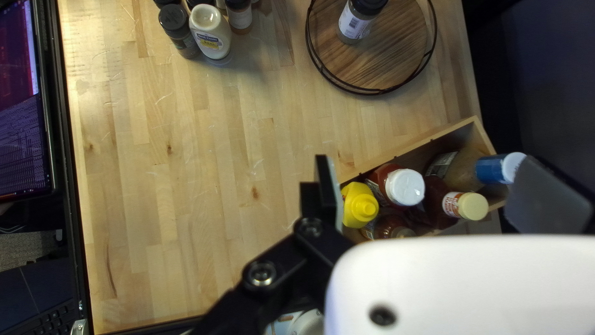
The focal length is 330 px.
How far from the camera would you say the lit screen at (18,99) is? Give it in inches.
The depth is 23.0 inches.

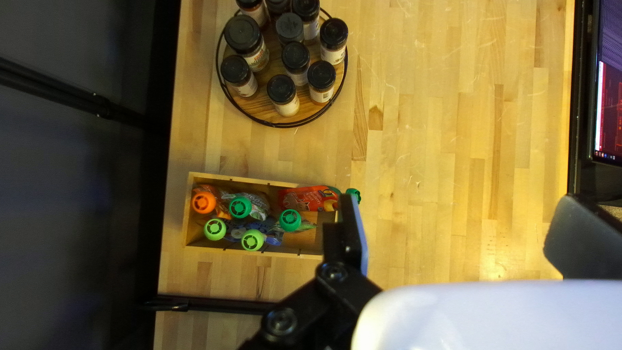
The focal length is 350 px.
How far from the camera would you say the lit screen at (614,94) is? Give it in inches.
The depth is 27.0 inches.

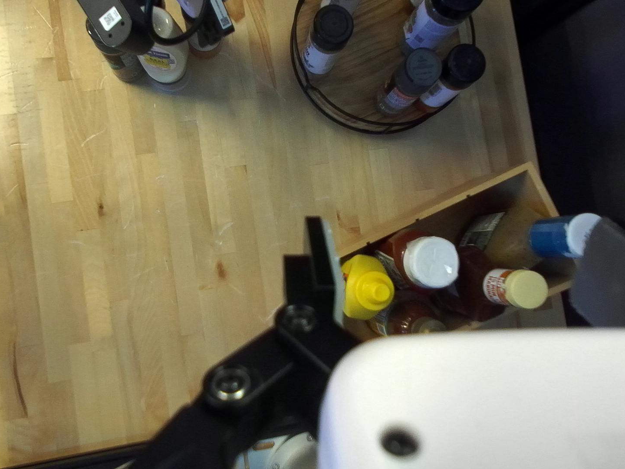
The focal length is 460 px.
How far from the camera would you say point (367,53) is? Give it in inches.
The depth is 24.0 inches.

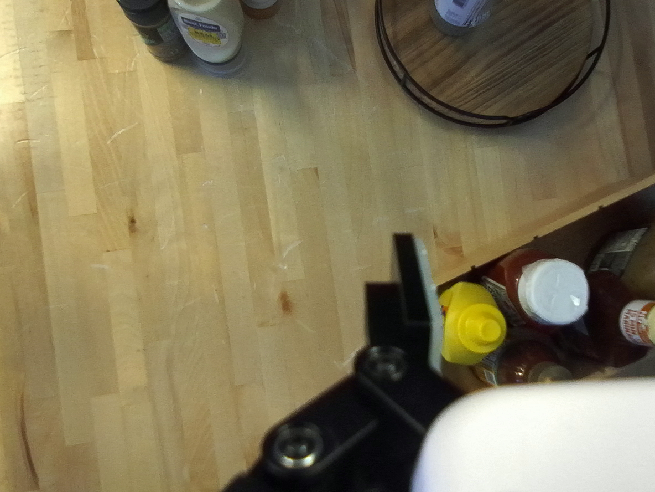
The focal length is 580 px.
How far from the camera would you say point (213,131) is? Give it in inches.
The depth is 23.8 inches.

